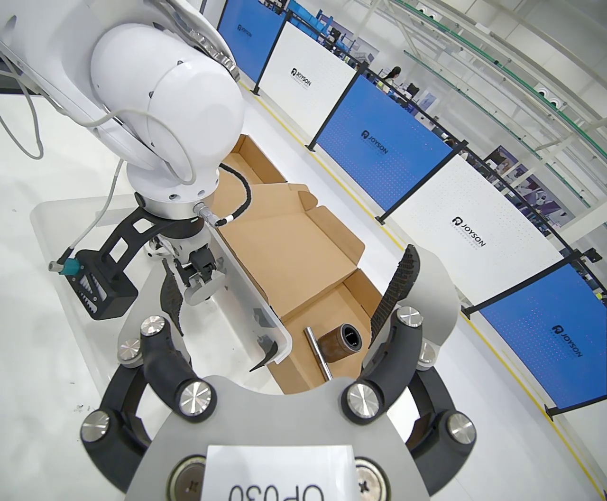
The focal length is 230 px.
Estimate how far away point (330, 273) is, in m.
0.493
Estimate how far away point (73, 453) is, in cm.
21.1
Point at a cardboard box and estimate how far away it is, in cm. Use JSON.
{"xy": [296, 251], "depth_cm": 49.3}
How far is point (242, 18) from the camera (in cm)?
337.2
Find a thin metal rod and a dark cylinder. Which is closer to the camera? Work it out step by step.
Thin metal rod: pixel (308, 333), depth ≈ 43.2 cm
Dark cylinder: pixel (340, 343), depth ≈ 38.8 cm
Depths: 38.8 < 43.2
Answer: dark cylinder
